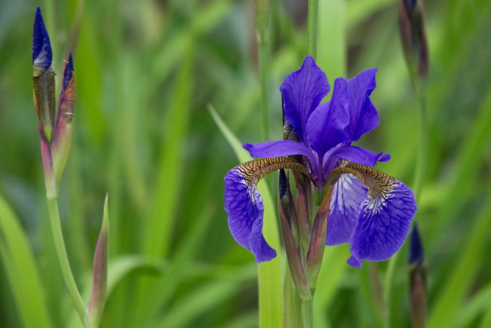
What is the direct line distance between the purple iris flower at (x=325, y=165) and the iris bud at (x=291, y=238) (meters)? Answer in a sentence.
A straight line from the purple iris flower at (x=325, y=165) to the iris bud at (x=291, y=238) would be 0.030 m long.
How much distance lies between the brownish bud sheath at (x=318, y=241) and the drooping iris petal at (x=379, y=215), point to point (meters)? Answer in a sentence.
The vector from the brownish bud sheath at (x=318, y=241) to the drooping iris petal at (x=379, y=215) has a length of 0.024 m.
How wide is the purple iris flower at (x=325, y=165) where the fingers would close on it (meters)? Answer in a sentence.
The true width of the purple iris flower at (x=325, y=165) is 0.072 m.
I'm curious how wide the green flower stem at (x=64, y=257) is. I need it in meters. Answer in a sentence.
For the green flower stem at (x=64, y=257), the width is 0.003 m.
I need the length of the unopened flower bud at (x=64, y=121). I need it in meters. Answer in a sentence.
The longest visible dimension of the unopened flower bud at (x=64, y=121) is 0.052 m.
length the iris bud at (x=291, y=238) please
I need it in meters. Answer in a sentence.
Tip to tip, the iris bud at (x=291, y=238) measures about 0.046 m.
